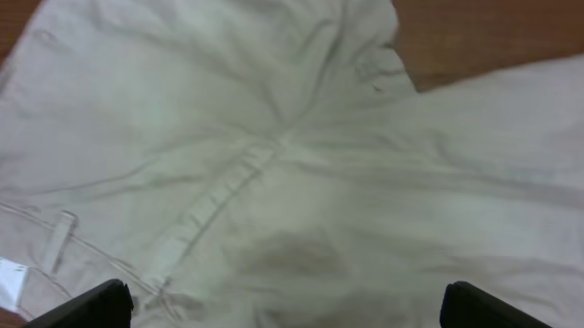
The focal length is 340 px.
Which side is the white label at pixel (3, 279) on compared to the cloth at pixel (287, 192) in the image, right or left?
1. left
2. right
1. left
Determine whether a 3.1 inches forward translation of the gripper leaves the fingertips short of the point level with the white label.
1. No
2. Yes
2. Yes
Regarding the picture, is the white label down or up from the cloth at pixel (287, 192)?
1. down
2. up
1. down
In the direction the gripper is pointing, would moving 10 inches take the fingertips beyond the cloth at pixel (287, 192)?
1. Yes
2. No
1. Yes
